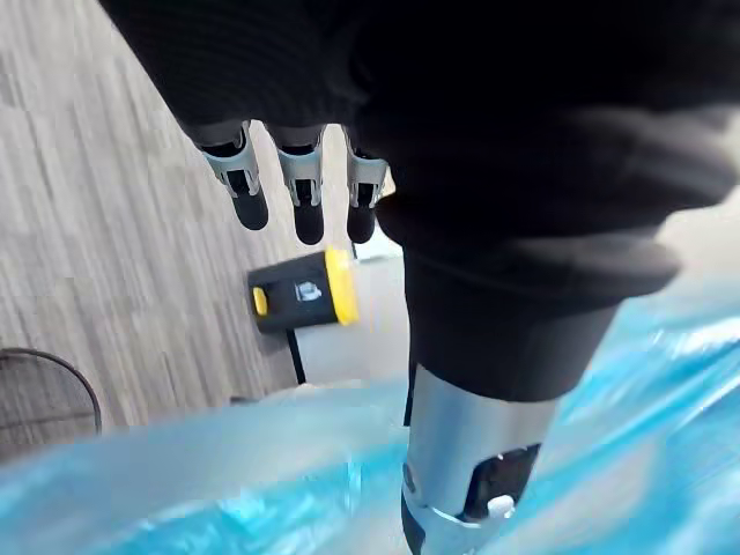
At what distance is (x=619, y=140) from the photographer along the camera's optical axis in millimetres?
45

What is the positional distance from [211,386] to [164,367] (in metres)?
0.191

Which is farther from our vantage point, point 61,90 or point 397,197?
point 61,90

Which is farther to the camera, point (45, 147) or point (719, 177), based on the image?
point (45, 147)

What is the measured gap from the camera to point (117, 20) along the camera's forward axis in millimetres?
61

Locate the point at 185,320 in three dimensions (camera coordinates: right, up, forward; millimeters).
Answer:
(-577, -97, 1048)

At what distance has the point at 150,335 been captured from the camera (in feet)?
3.021

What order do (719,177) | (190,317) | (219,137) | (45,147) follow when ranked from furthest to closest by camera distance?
(190,317) → (45,147) → (219,137) → (719,177)

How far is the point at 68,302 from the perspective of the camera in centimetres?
73.9

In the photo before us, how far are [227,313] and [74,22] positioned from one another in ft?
2.873

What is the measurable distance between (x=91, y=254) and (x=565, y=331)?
1.021 meters

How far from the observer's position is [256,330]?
4.630 feet

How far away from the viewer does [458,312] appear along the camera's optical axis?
2.51 inches

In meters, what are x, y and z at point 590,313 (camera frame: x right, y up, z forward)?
(0.036, -0.004, 0.060)

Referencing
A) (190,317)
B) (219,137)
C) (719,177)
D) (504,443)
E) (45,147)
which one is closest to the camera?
(719,177)

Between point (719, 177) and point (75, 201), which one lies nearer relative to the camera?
point (719, 177)

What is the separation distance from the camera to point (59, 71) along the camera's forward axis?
0.809 metres

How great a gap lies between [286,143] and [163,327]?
1020 mm

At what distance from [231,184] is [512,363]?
0.452ft

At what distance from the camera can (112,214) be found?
0.877 meters

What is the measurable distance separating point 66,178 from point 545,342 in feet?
3.467

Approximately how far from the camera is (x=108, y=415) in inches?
30.59

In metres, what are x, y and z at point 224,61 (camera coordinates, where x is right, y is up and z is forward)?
(-0.027, 0.040, 0.062)
